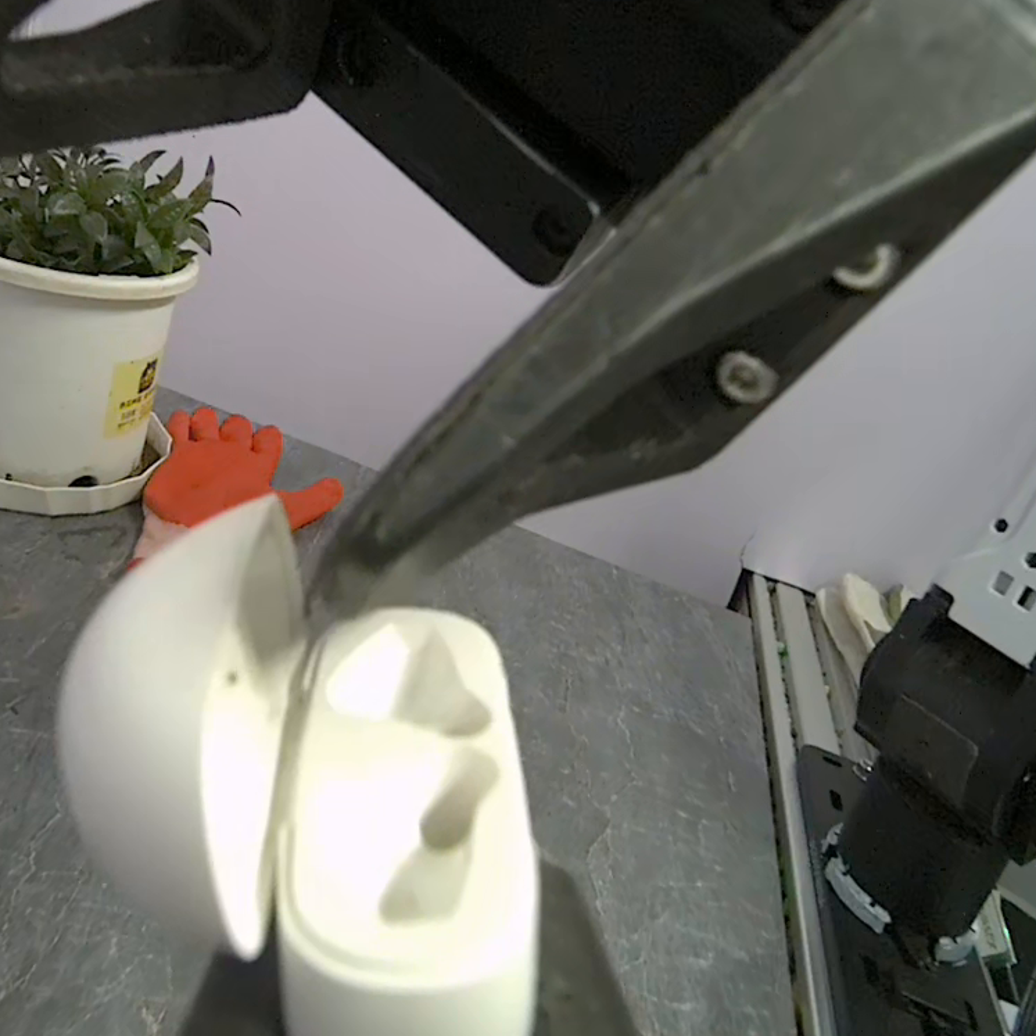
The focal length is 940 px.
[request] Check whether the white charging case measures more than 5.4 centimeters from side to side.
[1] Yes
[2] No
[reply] 2
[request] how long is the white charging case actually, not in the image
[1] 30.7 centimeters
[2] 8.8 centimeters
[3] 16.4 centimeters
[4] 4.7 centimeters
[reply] 4
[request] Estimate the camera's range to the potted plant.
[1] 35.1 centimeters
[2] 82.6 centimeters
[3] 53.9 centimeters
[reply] 3
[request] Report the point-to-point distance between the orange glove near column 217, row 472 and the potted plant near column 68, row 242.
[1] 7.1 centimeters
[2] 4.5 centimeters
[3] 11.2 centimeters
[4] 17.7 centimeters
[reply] 4
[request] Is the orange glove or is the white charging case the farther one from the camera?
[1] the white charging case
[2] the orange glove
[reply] 2
